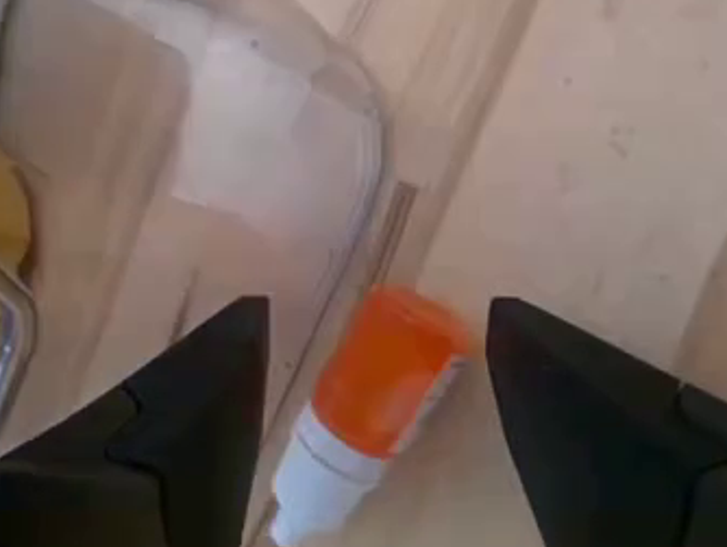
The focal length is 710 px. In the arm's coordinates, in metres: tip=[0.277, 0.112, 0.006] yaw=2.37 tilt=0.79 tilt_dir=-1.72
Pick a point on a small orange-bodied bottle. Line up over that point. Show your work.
Small orange-bodied bottle: pixel (364, 402)
Where the gripper would land: (400, 337)
Gap right in the picture ~ -0.007 m
Gap up in the picture ~ -0.011 m
Picture right, in the arm's axes = (cos(yaw), sin(yaw)) = (cos(2.37), sin(2.37)) = (-0.717, 0.697)
Picture up, in the arm's axes = (-sin(yaw), cos(yaw)) = (-0.697, -0.717)
Move = gap right * picture right + gap up * picture up = -0.007 * (-0.717, 0.697) + (-0.011) * (-0.697, -0.717) = (0.013, 0.003) m
Goal = tip + move = (0.277, 0.112) + (0.013, 0.003) = (0.290, 0.115) m
Distance to move = sqrt(0.013**2 + 0.003**2) = 0.013 m
Lined up to begin with (within 0.02 m)? 0.013 < 0.02, so yes
